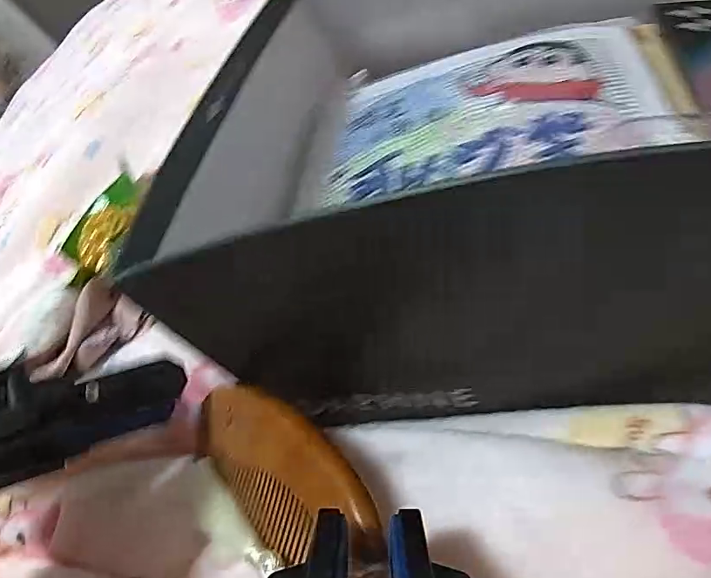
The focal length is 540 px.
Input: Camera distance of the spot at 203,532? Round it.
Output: Roughly 7 inches
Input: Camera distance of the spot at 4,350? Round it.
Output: Roughly 16 inches
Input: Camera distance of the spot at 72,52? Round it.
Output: Roughly 38 inches
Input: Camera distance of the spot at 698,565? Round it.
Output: Roughly 4 inches
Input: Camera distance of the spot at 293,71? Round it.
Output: Roughly 10 inches
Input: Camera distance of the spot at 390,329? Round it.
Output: Roughly 6 inches
